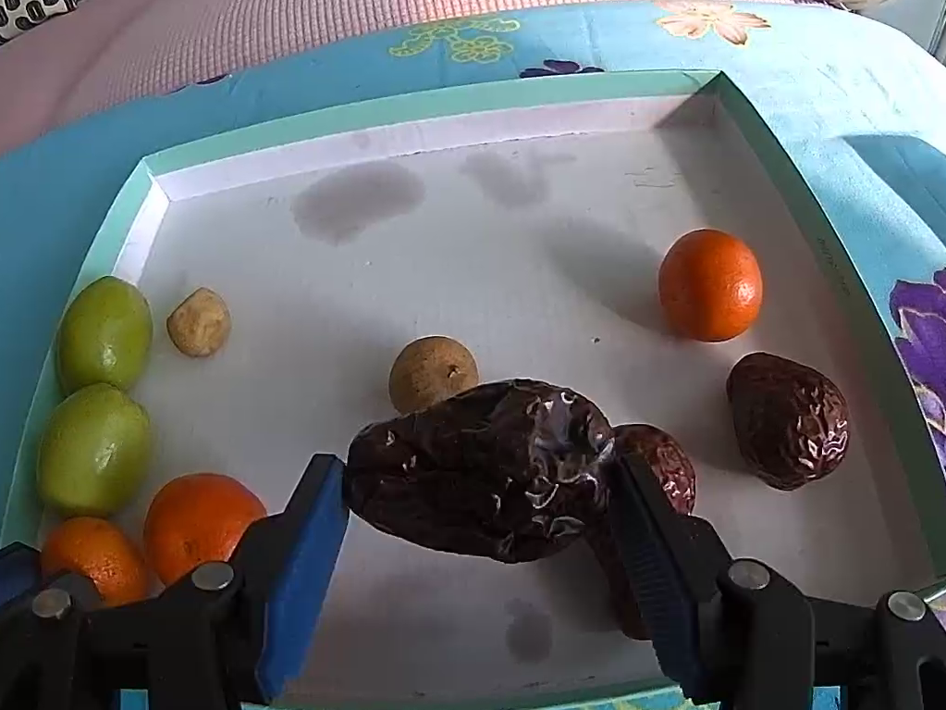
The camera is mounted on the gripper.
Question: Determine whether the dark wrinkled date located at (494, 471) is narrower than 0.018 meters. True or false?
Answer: False

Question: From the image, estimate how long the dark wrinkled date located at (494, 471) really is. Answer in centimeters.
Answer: 5.0 centimeters

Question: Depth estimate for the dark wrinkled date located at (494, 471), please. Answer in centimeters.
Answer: 10.0 centimeters

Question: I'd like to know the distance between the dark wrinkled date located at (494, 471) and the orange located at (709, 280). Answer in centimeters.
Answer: 9.7 centimeters

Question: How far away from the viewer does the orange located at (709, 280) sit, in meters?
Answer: 0.159 meters

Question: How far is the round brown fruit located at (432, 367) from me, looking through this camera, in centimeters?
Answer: 16.0 centimeters

